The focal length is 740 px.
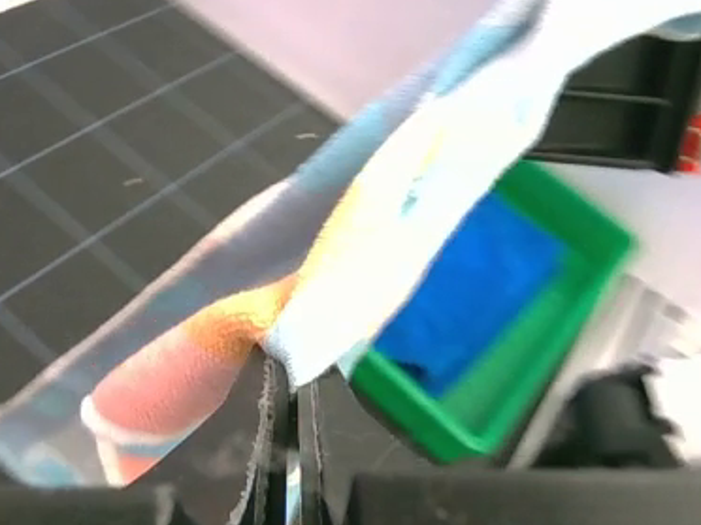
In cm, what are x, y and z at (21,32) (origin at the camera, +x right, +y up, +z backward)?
(-36.2, 25.3, -79.2)

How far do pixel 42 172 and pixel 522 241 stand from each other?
506mm

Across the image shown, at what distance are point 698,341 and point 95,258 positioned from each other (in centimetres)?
65.7

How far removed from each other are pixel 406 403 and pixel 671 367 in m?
0.205

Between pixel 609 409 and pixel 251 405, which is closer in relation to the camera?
pixel 251 405

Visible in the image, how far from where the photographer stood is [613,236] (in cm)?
83.8

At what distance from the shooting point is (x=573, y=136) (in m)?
0.268

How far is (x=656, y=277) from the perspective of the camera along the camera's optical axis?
34.25 inches

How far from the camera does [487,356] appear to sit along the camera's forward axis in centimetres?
71.1

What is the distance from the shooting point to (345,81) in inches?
36.75

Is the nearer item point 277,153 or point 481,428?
point 481,428

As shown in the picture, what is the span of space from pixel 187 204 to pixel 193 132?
10.4cm

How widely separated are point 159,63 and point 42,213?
0.266m

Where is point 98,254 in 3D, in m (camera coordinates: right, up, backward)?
(-0.224, 0.007, -0.647)

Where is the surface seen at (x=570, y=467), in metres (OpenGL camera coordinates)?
(0.173, -0.163, -0.594)

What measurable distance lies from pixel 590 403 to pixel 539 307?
21.0 cm

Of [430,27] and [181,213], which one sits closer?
[181,213]

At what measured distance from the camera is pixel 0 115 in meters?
0.710

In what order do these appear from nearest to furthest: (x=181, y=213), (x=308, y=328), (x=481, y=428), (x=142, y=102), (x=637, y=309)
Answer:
(x=308, y=328), (x=481, y=428), (x=181, y=213), (x=142, y=102), (x=637, y=309)

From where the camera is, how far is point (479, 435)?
63.3 cm

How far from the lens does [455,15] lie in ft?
2.674

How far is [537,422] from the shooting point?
0.684m

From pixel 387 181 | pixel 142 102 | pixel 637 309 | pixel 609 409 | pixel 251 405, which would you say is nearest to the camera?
pixel 251 405
